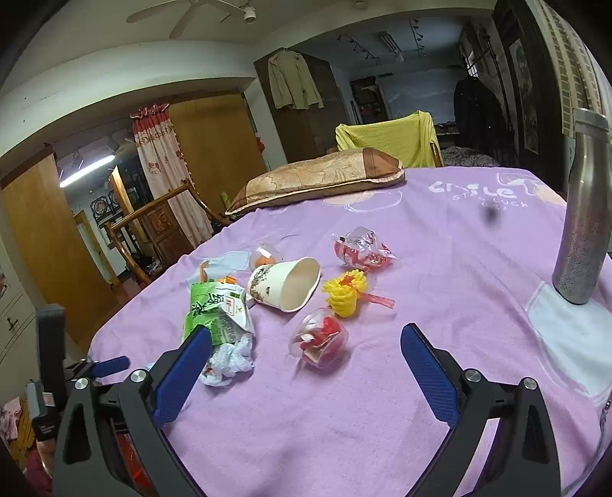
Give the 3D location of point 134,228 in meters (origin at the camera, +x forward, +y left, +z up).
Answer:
(3.149, 2.916, 0.532)

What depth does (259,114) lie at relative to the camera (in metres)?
2.34

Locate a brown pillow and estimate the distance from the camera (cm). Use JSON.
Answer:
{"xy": [318, 180], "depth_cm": 68.5}

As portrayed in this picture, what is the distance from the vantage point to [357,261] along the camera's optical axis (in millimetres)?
289

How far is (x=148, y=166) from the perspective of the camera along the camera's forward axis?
1.48 meters

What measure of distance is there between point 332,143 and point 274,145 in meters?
0.69

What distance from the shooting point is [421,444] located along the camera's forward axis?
0.378ft

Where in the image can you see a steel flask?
[583,214]

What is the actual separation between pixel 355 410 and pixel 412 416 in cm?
4.8

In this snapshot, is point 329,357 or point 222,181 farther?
point 222,181

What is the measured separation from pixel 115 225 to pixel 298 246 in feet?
3.13

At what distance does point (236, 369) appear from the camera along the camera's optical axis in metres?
0.22

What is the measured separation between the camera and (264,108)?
7.423 feet

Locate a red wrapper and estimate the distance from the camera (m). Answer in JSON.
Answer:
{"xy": [362, 250], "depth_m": 0.284}

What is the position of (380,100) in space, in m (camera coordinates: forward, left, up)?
(4.083, -1.567, 3.472)

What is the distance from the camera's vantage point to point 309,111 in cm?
216.3

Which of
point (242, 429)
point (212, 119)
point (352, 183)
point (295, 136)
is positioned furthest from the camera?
point (295, 136)

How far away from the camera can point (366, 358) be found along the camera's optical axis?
20.4cm

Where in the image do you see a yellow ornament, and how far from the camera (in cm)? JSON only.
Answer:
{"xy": [344, 293], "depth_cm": 24.3}

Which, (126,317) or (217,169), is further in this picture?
(217,169)

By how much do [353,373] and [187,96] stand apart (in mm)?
2547

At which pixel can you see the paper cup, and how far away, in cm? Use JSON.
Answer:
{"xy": [285, 283], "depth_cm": 28.1}
